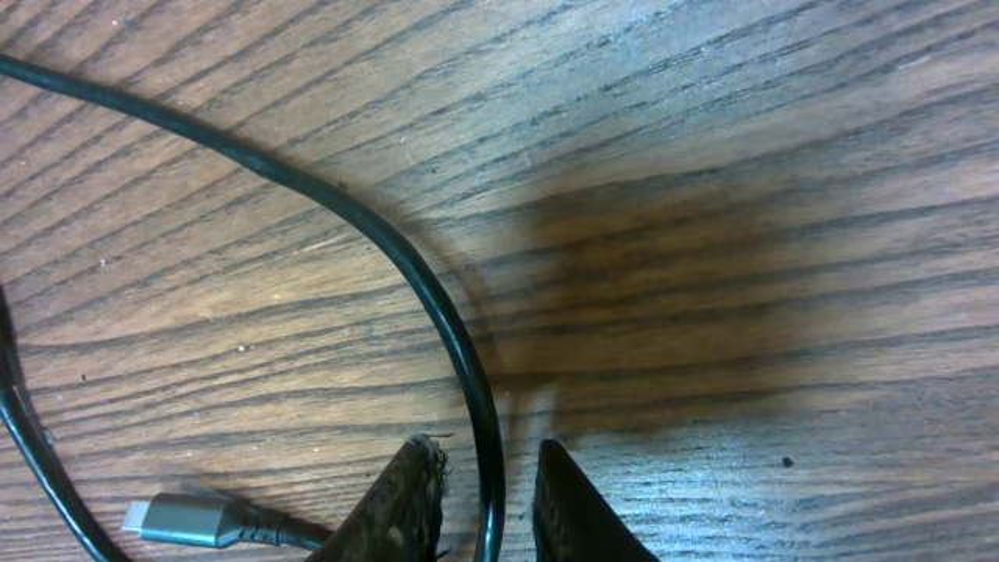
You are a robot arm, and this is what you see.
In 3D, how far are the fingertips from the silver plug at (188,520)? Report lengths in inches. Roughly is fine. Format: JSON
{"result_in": 4}
